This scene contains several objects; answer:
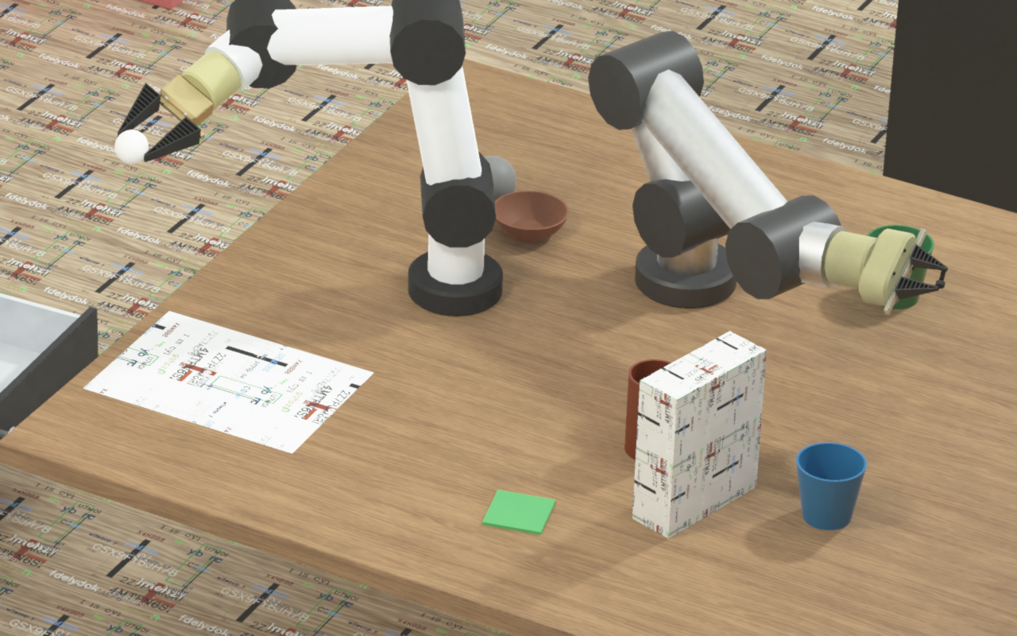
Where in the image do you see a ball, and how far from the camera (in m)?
(131, 146), 5.418 m

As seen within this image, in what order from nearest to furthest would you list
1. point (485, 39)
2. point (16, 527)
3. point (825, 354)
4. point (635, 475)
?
point (635, 475), point (825, 354), point (16, 527), point (485, 39)

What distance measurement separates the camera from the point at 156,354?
17.803 feet

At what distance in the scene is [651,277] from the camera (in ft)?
18.240

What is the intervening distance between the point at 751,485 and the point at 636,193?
0.511 m

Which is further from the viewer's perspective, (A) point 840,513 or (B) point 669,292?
(B) point 669,292

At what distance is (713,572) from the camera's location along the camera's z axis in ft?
16.604

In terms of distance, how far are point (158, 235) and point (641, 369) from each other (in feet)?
5.852

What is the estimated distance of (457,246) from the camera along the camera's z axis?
5480mm

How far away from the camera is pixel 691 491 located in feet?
16.772

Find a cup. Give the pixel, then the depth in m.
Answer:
[829,483], 5.092 m

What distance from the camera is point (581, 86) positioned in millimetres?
7335

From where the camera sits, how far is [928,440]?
531.6cm

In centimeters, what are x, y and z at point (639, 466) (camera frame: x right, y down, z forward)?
(15.5, 17.5, 510.4)

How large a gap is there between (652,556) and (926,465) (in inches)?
15.75

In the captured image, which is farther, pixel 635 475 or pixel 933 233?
pixel 933 233

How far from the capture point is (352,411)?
209.85 inches

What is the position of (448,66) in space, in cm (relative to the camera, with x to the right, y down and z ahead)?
(-7.4, -31.2, 534.3)

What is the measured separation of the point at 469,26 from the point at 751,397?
2.480 metres
